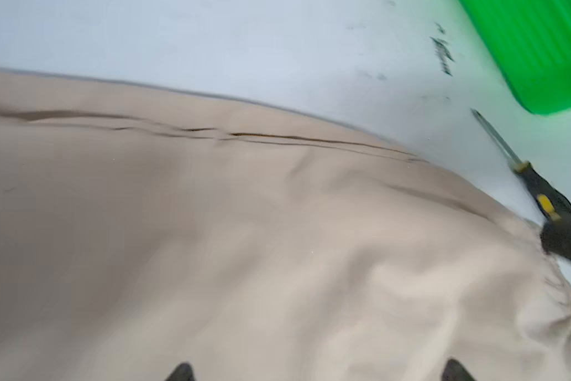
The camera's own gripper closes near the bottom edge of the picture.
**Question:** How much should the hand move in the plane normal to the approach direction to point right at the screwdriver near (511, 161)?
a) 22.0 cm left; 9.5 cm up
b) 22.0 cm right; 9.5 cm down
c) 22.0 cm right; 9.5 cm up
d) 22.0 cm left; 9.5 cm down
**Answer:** b

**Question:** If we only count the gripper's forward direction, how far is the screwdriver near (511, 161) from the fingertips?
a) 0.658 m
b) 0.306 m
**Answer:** b

